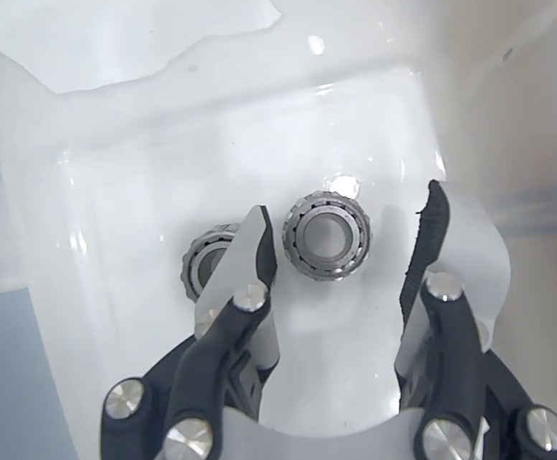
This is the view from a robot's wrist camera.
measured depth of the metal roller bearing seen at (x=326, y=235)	0.140 meters
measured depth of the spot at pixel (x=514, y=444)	0.062 meters
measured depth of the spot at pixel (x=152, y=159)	0.163 meters
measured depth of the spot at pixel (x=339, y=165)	0.152 meters
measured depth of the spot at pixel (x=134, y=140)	0.164 meters
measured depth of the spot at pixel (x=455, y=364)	0.067 meters
